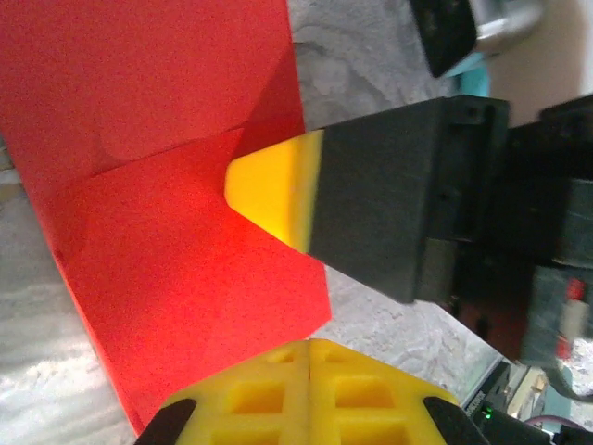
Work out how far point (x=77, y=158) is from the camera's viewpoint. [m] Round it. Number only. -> 0.09
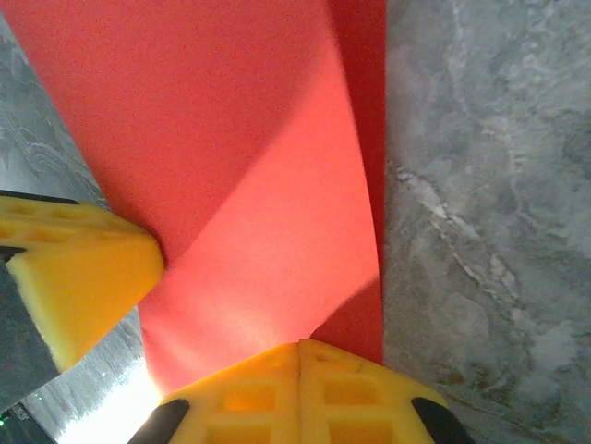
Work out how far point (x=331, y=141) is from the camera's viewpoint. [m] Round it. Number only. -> 0.07
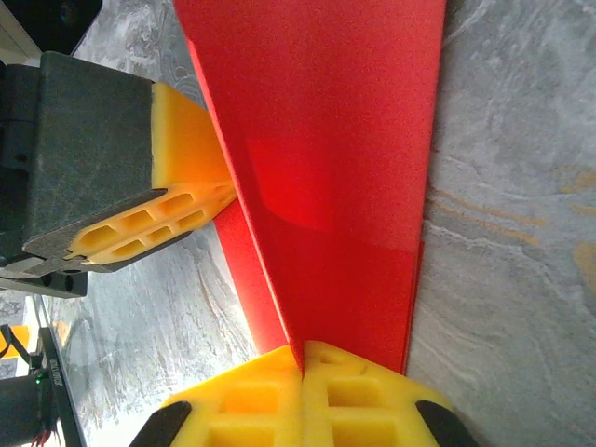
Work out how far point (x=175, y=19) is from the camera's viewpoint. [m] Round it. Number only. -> 0.20
